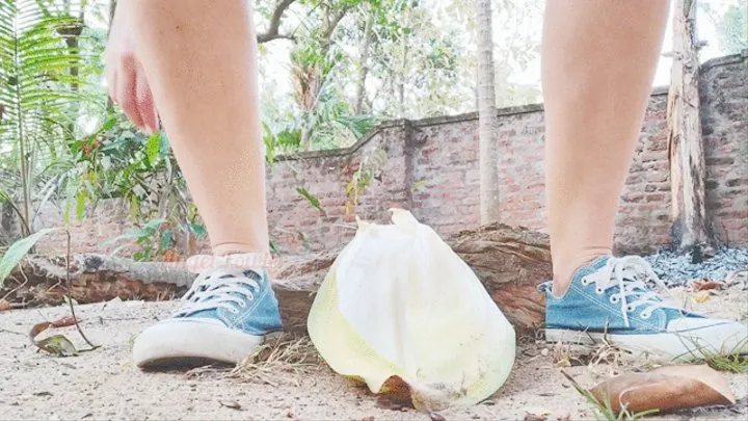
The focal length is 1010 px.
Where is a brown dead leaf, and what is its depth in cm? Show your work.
Location: (666, 389)
Endpoints: (591, 392), (728, 386)
Size in the image = √((728 - 591)² + (392 - 386)²) = 137 px
Real size ≈ 13.2 cm
Depth = focal length · real size / size in the image = 1010 · 13.2 / 137 = 97.3 cm
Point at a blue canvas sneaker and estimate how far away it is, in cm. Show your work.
Location: (213, 320)
Endpoints: (135, 361), (272, 291)
Size in the image = √((272 - 135)² + (361 - 291)²) = 154 px
Real size ≈ 18.6 cm
Depth = focal length · real size / size in the image = 1010 · 18.6 / 154 = 122.0 cm
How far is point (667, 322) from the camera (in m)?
1.185
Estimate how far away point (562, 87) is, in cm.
124.0
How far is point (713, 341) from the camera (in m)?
1.139
